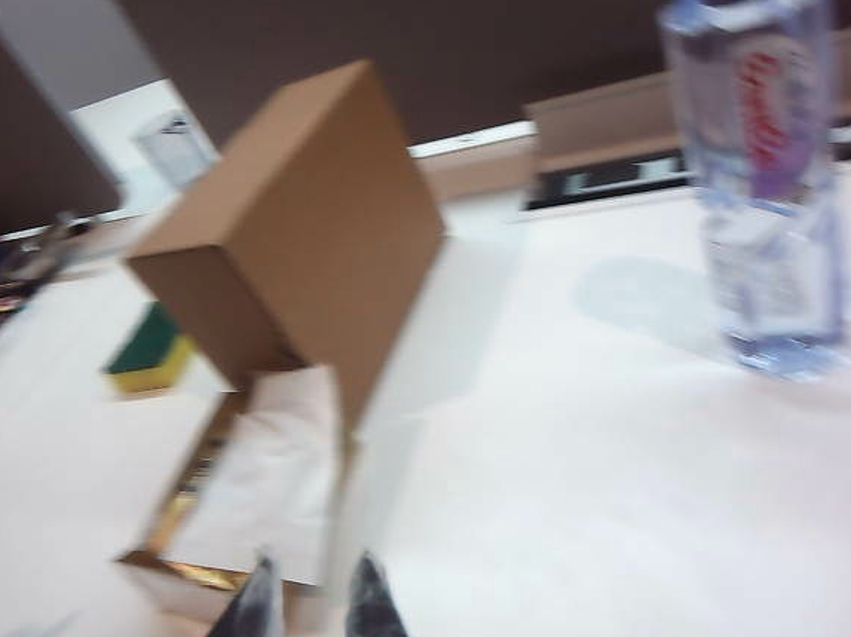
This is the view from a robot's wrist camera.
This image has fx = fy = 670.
> distance gripper fingertips→the tissue pack @ x=259, y=495? [cm] Just the number.
31.0
